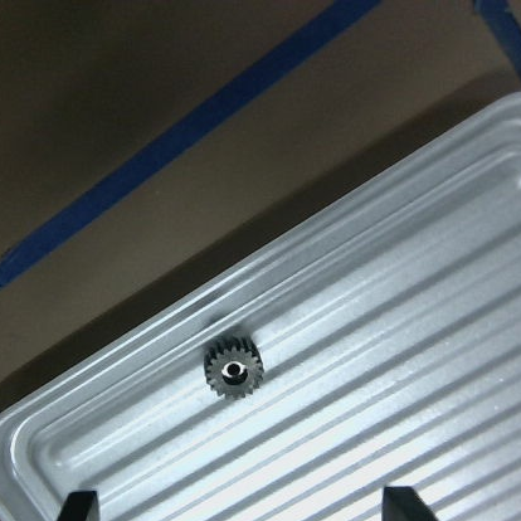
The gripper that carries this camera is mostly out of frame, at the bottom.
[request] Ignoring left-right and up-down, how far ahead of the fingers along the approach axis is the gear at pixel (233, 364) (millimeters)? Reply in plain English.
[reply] The gear at pixel (233, 364) lies ahead of the gripper tips, along the gripper axis, by 60 millimeters.
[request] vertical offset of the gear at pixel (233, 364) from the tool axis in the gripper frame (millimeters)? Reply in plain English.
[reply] The up/down move of the end effector in its own frame that lines it up with the gear at pixel (233, 364) is 28 millimeters up.
